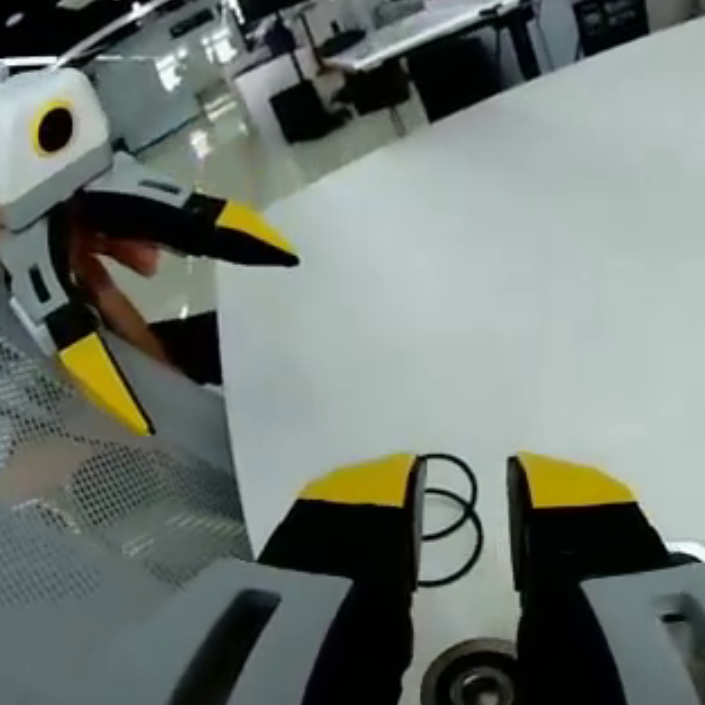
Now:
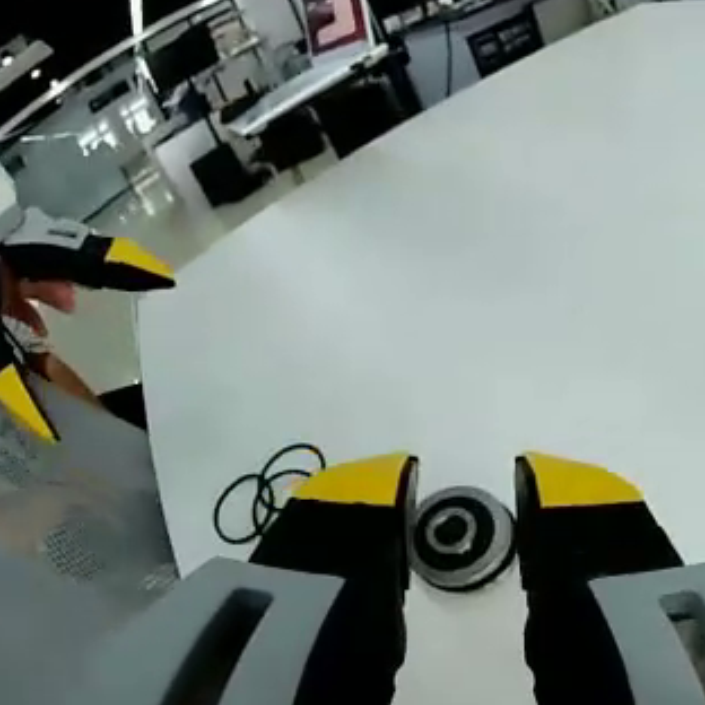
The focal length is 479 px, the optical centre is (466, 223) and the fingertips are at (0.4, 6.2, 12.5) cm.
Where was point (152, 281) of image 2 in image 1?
[270, 255]
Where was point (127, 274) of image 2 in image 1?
[239, 244]
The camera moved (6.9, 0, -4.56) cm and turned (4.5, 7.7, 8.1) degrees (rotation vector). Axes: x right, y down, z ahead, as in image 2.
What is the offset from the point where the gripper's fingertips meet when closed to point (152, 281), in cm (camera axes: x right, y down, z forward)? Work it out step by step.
Match in image 1: (270, 255)
Lens distortion: too large to triangulate
Depth ≈ 23.3 cm
Right of the camera ≈ -18.2 cm
Down from the camera ≈ 3.3 cm
From the fingertips = (right, down, depth) − fingertips = (-18.2, 3.3, 23.3) − (0.4, 6.2, 12.5) = (-18.6, -2.9, 10.8) cm
Between the fingers? no
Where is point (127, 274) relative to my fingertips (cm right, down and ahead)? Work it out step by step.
Match in image 1: (239, 244)
Lens distortion: too large to triangulate
Depth ≈ 22.7 cm
Right of the camera ≈ -19.7 cm
Down from the camera ≈ 3.0 cm
From the fingertips = (right, down, depth) − fingertips = (-19.7, 3.0, 22.7) − (0.4, 6.2, 12.5) = (-20.1, -3.2, 10.2) cm
Between the fingers? no
